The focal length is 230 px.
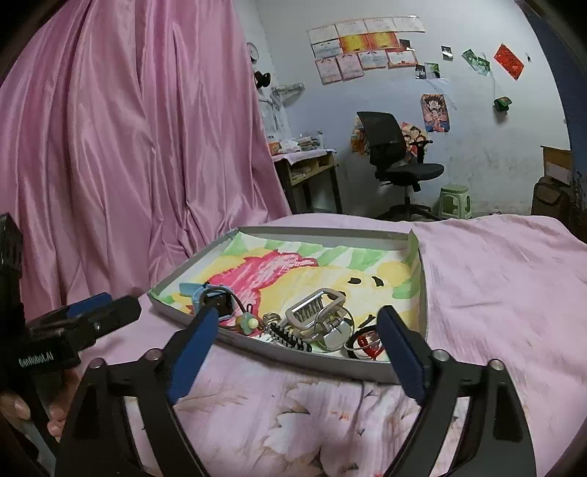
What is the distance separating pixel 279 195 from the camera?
3.335 feet

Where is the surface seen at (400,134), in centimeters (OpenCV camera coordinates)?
(89.4, -95.6, 158.2)

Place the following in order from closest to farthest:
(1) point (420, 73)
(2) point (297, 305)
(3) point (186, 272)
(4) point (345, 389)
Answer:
(4) point (345, 389) < (2) point (297, 305) < (3) point (186, 272) < (1) point (420, 73)

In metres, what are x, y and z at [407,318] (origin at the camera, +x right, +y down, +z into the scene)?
(0.122, 0.077, 0.214)

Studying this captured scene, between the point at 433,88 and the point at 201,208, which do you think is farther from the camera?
the point at 433,88

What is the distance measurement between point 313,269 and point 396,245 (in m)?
0.142

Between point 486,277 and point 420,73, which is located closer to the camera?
point 486,277

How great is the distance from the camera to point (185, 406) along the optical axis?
0.143 m

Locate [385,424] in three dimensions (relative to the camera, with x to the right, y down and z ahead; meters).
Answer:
(0.065, 0.127, 0.115)

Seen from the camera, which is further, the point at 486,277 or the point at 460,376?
the point at 486,277

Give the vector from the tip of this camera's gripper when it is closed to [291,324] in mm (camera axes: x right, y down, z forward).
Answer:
(-4, 36, 77)

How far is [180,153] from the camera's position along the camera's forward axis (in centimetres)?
83.2

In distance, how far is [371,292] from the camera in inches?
10.60

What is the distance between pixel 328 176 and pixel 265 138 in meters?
1.164

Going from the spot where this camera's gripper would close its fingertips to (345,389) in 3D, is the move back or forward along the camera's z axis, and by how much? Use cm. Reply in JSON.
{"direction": "forward", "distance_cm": 2.9}

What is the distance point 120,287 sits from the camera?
15.75 inches

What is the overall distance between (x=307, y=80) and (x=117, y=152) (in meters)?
1.925

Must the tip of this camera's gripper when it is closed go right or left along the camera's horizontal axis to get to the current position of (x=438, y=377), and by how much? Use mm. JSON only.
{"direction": "right", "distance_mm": 44}

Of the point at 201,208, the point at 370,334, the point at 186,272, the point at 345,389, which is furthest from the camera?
the point at 201,208

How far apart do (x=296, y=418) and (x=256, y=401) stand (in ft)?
0.122

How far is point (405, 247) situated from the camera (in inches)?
13.13

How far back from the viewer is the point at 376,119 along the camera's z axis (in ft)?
5.003

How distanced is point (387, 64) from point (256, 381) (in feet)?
7.567

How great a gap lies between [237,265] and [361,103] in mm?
1969

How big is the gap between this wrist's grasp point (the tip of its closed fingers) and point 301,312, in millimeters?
96

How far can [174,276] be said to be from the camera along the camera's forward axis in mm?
327

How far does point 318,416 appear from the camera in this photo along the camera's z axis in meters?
0.139
